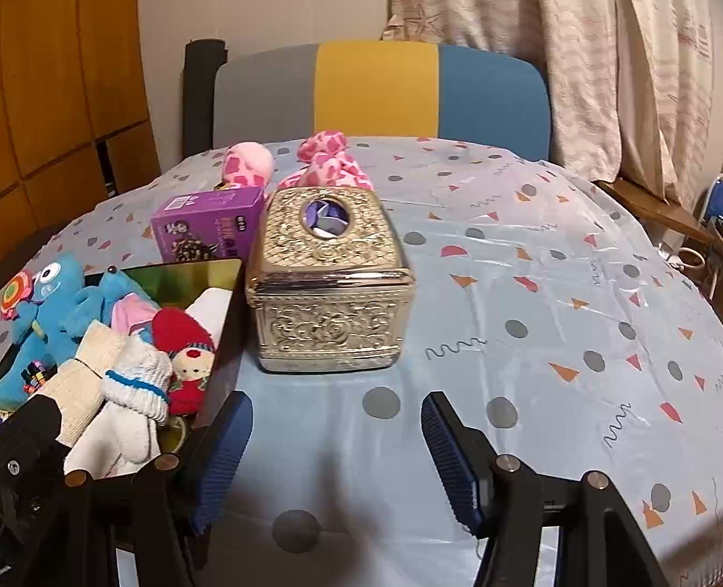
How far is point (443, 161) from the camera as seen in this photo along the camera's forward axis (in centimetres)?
72.0

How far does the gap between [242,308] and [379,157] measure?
578mm

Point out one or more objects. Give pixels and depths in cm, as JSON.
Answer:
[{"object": "pink spotted plush", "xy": [322, 163], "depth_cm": 33.5}, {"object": "gold tissue box", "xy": [328, 276], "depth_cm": 21.7}, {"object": "purple carton", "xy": [206, 228], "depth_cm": 30.6}]

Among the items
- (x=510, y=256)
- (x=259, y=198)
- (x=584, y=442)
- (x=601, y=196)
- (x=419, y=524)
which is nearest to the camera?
(x=419, y=524)

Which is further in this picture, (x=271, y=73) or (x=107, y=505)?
(x=271, y=73)

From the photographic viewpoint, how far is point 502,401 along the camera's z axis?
0.254 m

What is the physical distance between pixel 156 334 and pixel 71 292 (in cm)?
14.1

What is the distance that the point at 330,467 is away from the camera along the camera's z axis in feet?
0.670

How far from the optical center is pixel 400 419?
0.241 m

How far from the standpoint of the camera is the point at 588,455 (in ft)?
0.667

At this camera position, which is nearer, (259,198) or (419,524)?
(419,524)

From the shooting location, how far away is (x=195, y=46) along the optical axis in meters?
0.888

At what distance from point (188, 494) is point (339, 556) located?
146 mm

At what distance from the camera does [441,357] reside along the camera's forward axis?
0.971 ft

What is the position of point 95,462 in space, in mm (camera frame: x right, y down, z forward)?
(-171, 110, 142)

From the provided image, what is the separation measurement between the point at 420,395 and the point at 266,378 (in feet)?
0.425

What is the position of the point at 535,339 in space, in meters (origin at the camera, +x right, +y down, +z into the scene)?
(0.186, 0.047, 0.316)

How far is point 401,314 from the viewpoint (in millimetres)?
243
